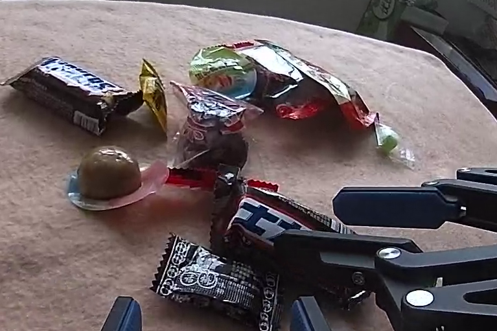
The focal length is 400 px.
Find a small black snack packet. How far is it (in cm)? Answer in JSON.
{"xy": [196, 276], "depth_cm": 14.5}
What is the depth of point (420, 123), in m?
0.314
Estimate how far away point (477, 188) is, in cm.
14.2
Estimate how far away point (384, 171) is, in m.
0.246
